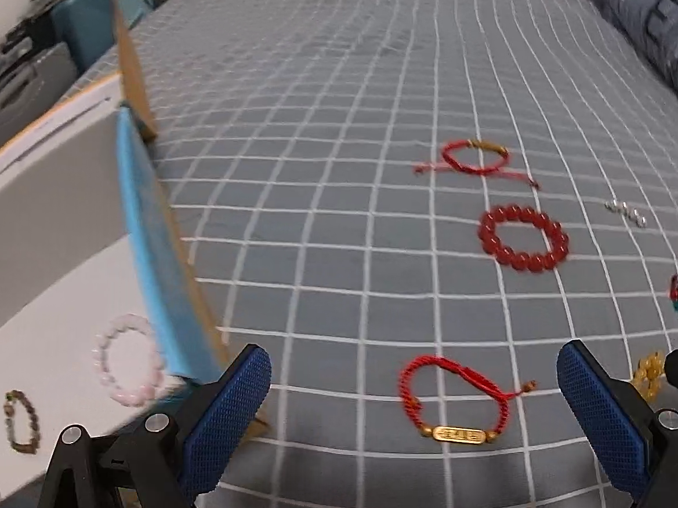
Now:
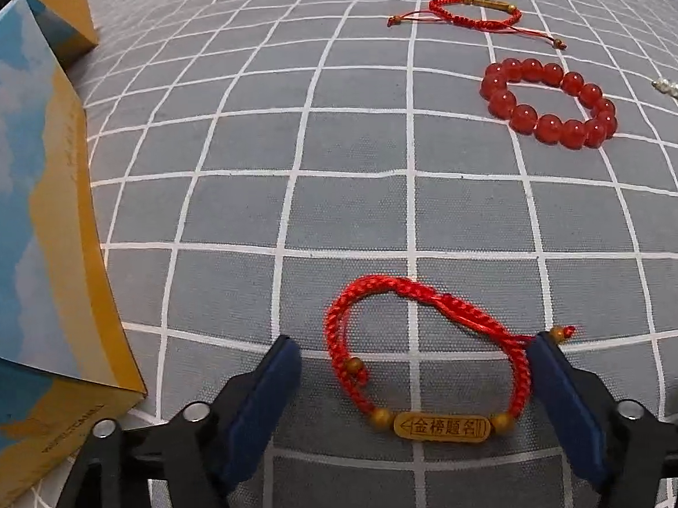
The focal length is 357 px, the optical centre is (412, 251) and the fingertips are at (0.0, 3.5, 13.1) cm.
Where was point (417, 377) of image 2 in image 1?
[445, 409]
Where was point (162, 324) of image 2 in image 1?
[282, 382]
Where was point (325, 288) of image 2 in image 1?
[391, 362]
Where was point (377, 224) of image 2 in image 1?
[418, 326]
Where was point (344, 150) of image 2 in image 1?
[395, 279]
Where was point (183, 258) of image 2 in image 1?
[296, 343]
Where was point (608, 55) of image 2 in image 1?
[572, 184]
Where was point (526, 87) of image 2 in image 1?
[509, 227]
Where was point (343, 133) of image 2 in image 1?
[393, 267]
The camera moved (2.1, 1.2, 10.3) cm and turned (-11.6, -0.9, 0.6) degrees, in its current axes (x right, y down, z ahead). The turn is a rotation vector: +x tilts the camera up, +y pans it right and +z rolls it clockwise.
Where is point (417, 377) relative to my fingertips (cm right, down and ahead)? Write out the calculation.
Same point in image 1: (445, 409)
Lens distortion: too large to triangulate
Depth by eye ≈ 10.9 cm
Right of the camera ≈ 0.2 cm
Down from the camera ≈ 4.0 cm
From the fingertips = (right, down, depth) - fingertips = (0.2, 4.0, 10.9) - (0.0, 3.5, 13.1) = (0.2, 0.5, -2.2) cm
Between the fingers? yes
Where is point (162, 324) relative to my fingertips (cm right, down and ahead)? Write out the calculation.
Same point in image 1: (282, 382)
Lens distortion: too large to triangulate
Depth by eye ≈ 11.2 cm
Right of the camera ≈ -9.7 cm
Down from the camera ≈ 2.8 cm
From the fingertips = (right, down, depth) - fingertips = (-9.7, 2.8, 11.2) - (0.0, 3.5, 13.1) = (-9.7, -0.7, -1.9) cm
Between the fingers? no
